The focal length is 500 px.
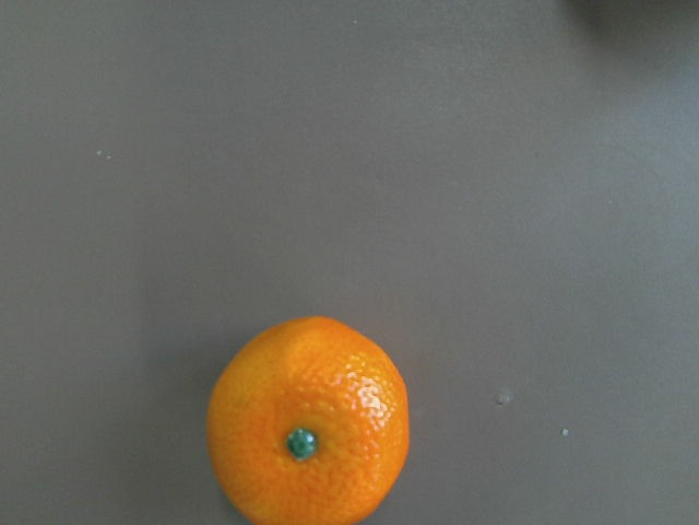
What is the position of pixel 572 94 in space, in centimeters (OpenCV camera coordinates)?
(9.5, -7.0, 21.4)

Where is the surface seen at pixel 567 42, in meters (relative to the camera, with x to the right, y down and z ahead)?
(0.093, -0.094, 0.215)

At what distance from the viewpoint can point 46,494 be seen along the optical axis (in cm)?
21.9

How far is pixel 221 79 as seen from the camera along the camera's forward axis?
22.6cm

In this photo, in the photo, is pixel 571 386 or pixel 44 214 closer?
pixel 571 386

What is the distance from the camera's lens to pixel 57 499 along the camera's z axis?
0.218m

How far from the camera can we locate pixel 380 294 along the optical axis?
0.214 metres

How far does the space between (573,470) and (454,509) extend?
0.166 feet

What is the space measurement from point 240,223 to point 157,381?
0.077 metres

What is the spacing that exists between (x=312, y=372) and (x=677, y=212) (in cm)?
16.4

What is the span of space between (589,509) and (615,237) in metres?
0.111

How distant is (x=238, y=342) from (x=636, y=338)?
0.165 metres

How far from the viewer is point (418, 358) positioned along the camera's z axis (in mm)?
211

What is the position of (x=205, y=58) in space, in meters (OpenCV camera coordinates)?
(-0.065, -0.091, 0.227)

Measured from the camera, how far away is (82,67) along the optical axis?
23.1cm

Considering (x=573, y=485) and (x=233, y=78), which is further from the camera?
(x=233, y=78)

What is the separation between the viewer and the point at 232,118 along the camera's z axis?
224 mm

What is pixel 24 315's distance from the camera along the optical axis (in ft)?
0.739

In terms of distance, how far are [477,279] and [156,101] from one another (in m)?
0.163

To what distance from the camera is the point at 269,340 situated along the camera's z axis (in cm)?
17.4
